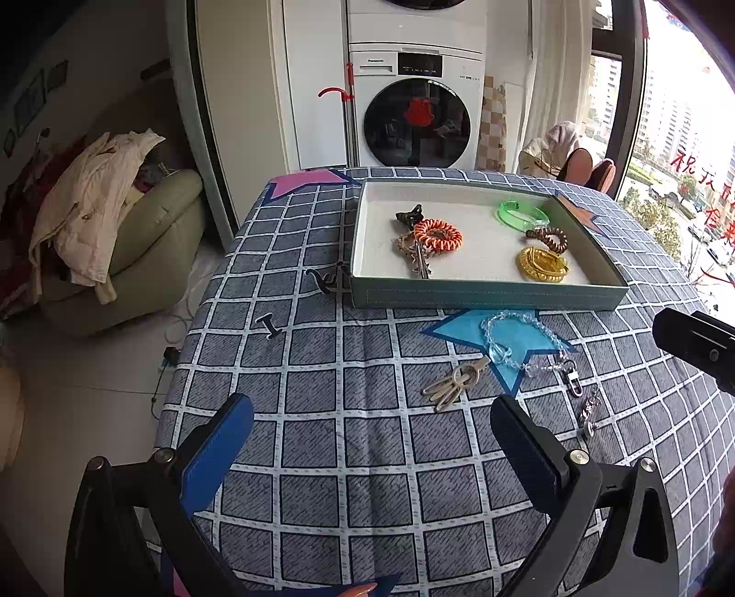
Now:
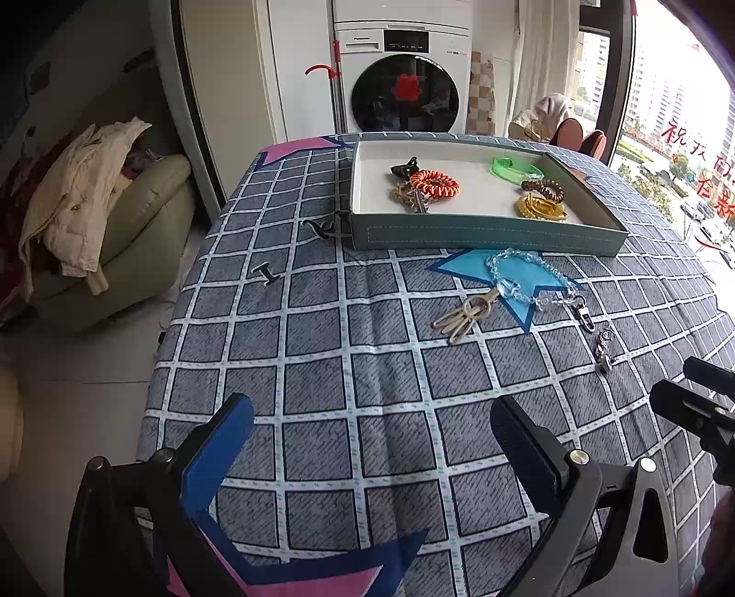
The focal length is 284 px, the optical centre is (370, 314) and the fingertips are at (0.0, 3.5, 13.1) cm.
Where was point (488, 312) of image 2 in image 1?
[476, 380]
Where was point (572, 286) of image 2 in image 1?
[565, 349]
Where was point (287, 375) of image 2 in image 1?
[286, 431]
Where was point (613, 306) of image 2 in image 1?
[605, 367]
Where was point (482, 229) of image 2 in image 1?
[480, 292]
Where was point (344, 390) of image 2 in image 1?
[336, 450]
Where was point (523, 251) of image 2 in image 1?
[520, 311]
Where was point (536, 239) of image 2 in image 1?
[534, 299]
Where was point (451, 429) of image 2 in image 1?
[429, 491]
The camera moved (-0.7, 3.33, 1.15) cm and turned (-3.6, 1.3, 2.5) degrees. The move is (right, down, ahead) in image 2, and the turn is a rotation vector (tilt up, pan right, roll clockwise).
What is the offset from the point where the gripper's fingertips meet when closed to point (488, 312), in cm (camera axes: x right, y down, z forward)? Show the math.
Match in image 1: (476, 380)
Lens distortion: too large to triangulate
Estimated depth ≈ 17.8 cm
Right of the camera ≈ 7.8 cm
Down from the camera ≈ -0.1 cm
Offset = (right, down, depth) − fingertips = (7.8, -0.1, 17.8) − (0.0, 3.5, 13.1) = (7.8, -3.6, 4.7) cm
If I closed now, would that point be between the fingertips? no
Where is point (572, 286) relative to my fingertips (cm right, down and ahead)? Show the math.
Match in image 1: (565, 349)
Lens distortion: too large to triangulate
Estimated depth ≈ 19.5 cm
Right of the camera ≈ 17.1 cm
Down from the camera ≈ -2.3 cm
Offset = (right, down, depth) − fingertips = (17.1, -2.3, 19.5) − (0.0, 3.5, 13.1) = (17.1, -5.8, 6.4) cm
If I closed now, would that point be between the fingertips? no
